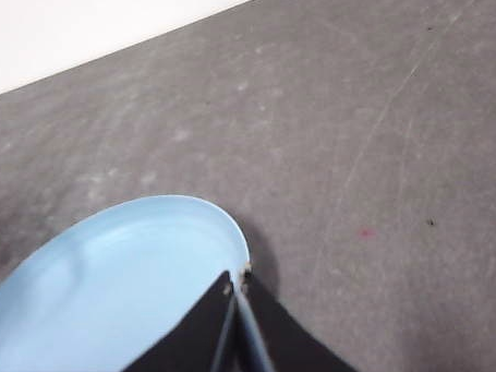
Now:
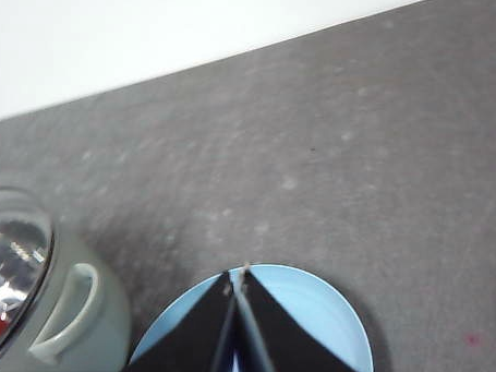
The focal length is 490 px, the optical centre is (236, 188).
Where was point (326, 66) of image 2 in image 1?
[226, 37]
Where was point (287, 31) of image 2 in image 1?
[189, 15]
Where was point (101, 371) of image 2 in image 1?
out of view
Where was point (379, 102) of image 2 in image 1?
[275, 54]
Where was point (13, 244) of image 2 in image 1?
out of view
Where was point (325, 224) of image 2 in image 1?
[214, 161]
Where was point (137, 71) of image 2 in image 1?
[36, 70]
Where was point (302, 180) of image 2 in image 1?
[195, 130]
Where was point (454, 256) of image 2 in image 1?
[346, 164]
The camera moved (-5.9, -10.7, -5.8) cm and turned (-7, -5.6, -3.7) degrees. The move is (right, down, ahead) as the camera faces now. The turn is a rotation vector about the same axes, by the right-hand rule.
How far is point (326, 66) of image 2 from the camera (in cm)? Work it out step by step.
In image 1: (226, 37)
Lens distortion: small
Without the rotation = (226, 37) rotated by (7, 5.6, 3.7) degrees = (287, -31)
Parallax in y = -31 - 66 = -97 px
Pixels from centre = -31 - 188 = -219 px
Depth = (focal length * move down - pixels from centre * move ahead) / parallax = (490 * (-10.7) - (-219) * (-5.8)) / (-97) = (-5243 - 1270.2) / (-97) = -6513.2 / (-97) = 67.1 cm
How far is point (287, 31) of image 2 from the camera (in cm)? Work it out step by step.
In image 1: (189, 15)
Lens distortion: small
Without the rotation = (189, 15) rotated by (7, 5.6, 3.7) degrees = (250, -56)
Parallax in y = -56 - 31 = -87 px
Pixels from centre = -56 - 188 = -244 px
Depth = (focal length * move down - pixels from centre * move ahead) / parallax = (490 * (-10.7) - (-244) * (-5.8)) / (-87) = (-5243 - 1415.2) / (-87) = -6658.2 / (-87) = 76.5 cm
